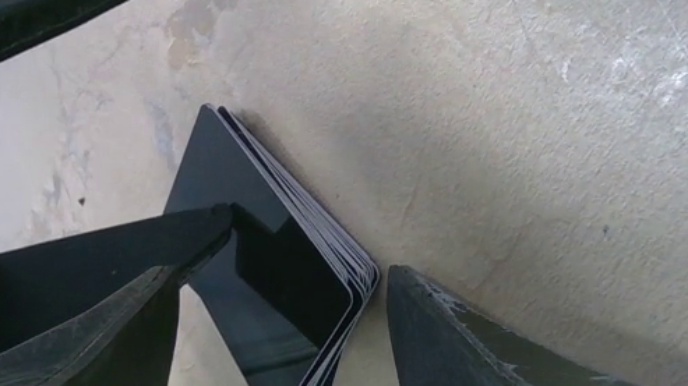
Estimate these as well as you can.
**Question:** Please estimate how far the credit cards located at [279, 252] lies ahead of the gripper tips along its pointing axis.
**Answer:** About 0.02 meters.

